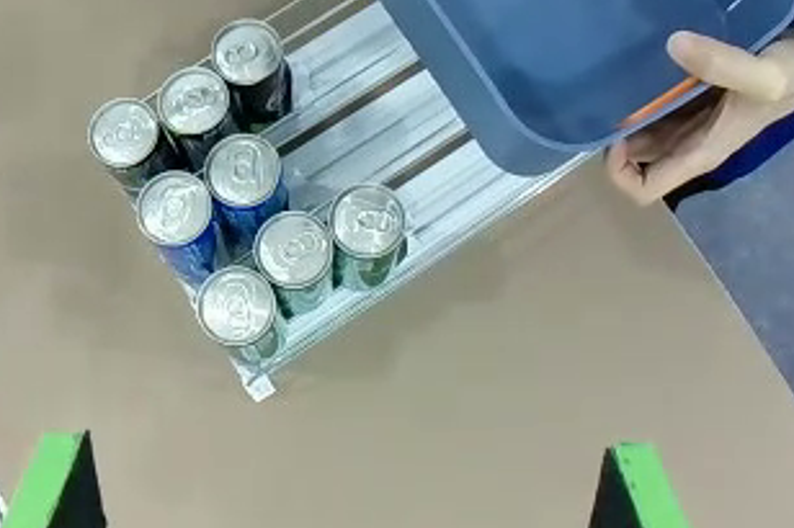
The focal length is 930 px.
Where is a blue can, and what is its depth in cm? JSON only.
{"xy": [243, 166], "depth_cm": 62.2}
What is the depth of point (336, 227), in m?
0.612
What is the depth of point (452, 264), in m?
0.745
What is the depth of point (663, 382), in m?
0.717
